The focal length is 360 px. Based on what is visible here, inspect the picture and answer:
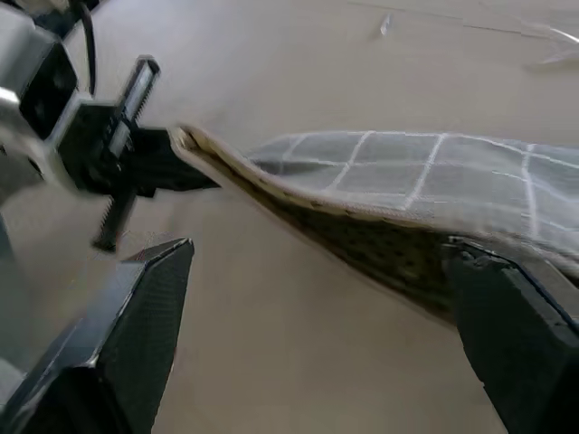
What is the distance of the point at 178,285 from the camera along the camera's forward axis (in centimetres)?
8.8

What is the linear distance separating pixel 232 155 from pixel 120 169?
9.5 centimetres

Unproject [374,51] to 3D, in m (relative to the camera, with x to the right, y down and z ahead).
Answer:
(0.068, -0.127, 0.273)

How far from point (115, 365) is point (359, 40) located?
0.969 feet

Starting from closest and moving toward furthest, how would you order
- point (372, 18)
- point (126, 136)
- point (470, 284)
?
point (470, 284) < point (126, 136) < point (372, 18)

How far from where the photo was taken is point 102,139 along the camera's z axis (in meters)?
0.195

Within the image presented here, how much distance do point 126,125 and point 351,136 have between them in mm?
127

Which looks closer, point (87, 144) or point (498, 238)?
point (498, 238)

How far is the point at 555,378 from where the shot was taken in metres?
0.059

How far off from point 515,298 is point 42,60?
18.8 centimetres

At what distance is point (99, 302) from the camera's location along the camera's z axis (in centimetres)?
6.6

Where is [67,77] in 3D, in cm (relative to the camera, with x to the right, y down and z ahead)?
(-10.2, -6.5, 16.6)

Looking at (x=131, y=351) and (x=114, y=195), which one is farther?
(x=114, y=195)

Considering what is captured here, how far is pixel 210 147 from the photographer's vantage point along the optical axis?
14.7cm

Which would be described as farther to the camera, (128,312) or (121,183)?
(121,183)

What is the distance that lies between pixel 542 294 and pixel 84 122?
8.36 inches

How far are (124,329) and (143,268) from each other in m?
0.016

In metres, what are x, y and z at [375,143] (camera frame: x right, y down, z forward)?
(0.043, -0.035, 0.169)

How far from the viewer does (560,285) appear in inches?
2.64

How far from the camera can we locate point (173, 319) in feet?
0.273

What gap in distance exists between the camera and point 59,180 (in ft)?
0.636

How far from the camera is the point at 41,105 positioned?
15.7cm

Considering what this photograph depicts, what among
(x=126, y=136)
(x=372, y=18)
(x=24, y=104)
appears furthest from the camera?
(x=372, y=18)
